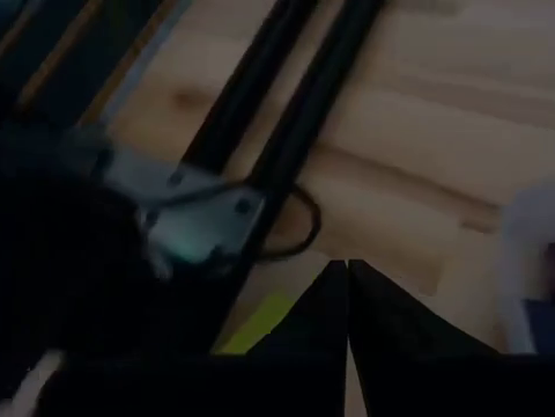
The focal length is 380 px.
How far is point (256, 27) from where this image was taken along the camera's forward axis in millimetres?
289

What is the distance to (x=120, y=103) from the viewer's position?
32.0 cm

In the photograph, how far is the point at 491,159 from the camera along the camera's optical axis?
198 mm

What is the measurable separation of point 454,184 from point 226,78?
0.179 m

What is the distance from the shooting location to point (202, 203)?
0.740 feet

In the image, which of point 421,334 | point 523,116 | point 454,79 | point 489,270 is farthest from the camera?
point 454,79

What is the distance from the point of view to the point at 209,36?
0.305m

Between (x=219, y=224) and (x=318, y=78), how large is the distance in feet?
0.371

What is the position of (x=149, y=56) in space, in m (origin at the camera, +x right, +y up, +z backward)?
(-0.108, 0.130, -0.330)

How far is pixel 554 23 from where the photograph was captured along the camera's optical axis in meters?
0.212

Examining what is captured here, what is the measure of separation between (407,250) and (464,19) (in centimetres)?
16.1

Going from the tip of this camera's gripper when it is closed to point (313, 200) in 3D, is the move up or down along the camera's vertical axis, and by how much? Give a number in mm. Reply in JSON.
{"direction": "up", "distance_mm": 25}

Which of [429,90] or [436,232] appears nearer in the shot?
[436,232]

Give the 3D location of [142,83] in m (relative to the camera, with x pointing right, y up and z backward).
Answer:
(-0.110, 0.102, -0.318)

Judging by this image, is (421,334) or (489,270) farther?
(489,270)

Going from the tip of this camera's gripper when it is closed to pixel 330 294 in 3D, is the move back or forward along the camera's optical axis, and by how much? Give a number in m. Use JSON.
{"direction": "back", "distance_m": 0.028}

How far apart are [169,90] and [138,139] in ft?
0.149

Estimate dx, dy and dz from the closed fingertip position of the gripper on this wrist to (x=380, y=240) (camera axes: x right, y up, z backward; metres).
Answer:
(0.038, 0.002, -0.096)

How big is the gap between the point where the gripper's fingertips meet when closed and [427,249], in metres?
0.104

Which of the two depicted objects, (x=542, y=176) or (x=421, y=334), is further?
(x=542, y=176)

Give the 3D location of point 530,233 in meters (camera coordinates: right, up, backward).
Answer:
(0.128, -0.013, -0.177)

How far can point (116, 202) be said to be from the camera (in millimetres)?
157

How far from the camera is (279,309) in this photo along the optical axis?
0.197 meters

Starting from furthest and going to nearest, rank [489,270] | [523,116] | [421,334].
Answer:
[523,116] > [489,270] > [421,334]

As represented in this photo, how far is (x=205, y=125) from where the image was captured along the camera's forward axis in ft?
0.838

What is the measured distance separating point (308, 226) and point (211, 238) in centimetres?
5.7

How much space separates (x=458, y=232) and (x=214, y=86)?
7.85 inches
